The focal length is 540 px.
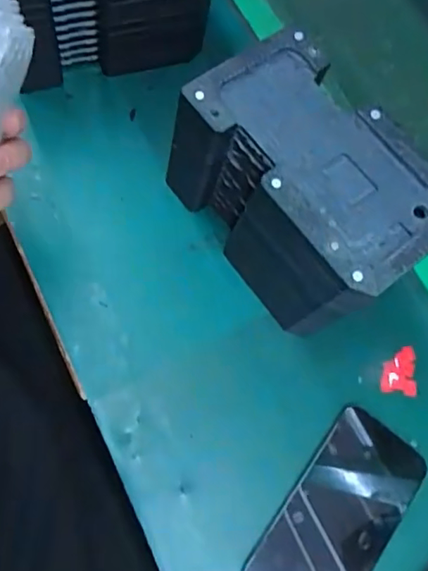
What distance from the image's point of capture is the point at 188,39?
50.1 centimetres

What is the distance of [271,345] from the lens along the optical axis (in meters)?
0.474

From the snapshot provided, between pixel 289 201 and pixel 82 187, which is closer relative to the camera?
pixel 289 201

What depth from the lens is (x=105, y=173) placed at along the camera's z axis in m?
0.502

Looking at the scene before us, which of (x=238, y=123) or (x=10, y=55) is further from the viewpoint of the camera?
(x=238, y=123)

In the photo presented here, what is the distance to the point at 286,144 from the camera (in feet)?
1.230

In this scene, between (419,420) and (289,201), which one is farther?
(419,420)

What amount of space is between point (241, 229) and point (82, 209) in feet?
0.490

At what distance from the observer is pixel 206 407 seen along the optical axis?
1.494ft

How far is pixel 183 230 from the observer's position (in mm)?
491

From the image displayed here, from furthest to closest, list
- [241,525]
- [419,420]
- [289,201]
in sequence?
[419,420] > [241,525] > [289,201]

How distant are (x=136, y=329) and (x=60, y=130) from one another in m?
0.207

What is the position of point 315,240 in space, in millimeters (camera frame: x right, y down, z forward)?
(64, -30, 354)

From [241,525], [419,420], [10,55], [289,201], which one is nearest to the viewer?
[10,55]

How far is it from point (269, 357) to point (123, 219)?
176 millimetres

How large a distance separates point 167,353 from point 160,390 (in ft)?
0.103

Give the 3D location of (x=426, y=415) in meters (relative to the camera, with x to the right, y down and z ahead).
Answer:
(0.175, 0.106, 0.481)

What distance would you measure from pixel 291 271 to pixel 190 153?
126 mm

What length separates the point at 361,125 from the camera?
0.388m

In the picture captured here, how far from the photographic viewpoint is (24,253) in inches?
18.01

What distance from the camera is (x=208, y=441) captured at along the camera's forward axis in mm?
445

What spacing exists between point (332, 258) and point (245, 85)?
5.54 inches

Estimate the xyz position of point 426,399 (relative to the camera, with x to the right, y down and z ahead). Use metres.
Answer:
(0.177, 0.094, 0.487)
